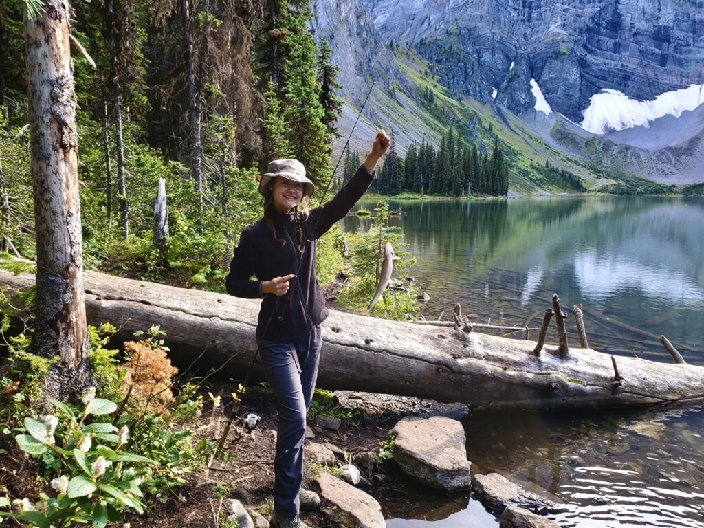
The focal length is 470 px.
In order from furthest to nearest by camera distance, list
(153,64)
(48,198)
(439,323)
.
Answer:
(153,64) > (439,323) > (48,198)

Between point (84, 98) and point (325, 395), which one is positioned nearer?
point (325, 395)

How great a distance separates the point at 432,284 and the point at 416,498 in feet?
51.0

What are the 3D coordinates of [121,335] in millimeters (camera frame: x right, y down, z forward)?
(-3095, 955, 6301)

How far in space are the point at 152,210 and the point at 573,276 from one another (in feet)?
66.0

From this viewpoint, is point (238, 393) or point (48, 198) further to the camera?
point (238, 393)

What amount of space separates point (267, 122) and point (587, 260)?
21226mm

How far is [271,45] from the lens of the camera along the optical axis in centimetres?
2258

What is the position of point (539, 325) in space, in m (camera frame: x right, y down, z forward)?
(6.01, 1.97, 15.07)

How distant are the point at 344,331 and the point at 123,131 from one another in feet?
40.7

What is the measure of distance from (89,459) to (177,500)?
0.84 meters

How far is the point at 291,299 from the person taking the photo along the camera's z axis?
3.79 meters

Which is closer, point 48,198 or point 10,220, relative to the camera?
point 48,198

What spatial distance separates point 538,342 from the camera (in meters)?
7.31

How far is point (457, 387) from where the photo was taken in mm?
7008

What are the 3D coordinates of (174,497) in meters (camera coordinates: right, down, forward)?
(-1.41, 1.85, 3.73)

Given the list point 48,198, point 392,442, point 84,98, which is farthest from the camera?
point 84,98

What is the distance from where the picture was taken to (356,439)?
623 centimetres

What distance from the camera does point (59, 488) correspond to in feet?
7.96

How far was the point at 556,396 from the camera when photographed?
746 centimetres

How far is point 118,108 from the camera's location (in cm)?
1295

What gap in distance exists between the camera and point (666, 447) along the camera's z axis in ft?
22.7

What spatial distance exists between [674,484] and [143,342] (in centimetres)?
672
